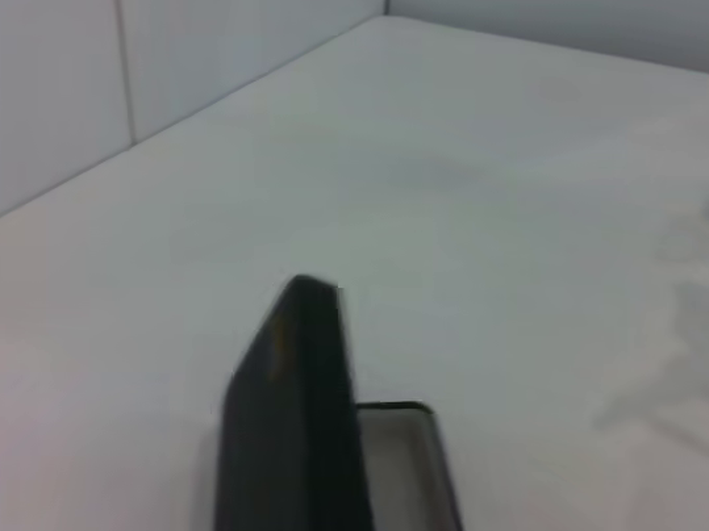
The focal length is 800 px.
the depth at the point at (153,8)? [inches] 19.4 inches.
the depth at the point at (464,61)? [inches] 27.5 inches.
the depth at the point at (372,161)? [inches] 20.7 inches.
the depth at the point at (420,54)? [inches] 27.8 inches.
the depth at the point at (178,312)? [inches] 14.8 inches.
the depth at the point at (359,288)? [inches] 15.8 inches.
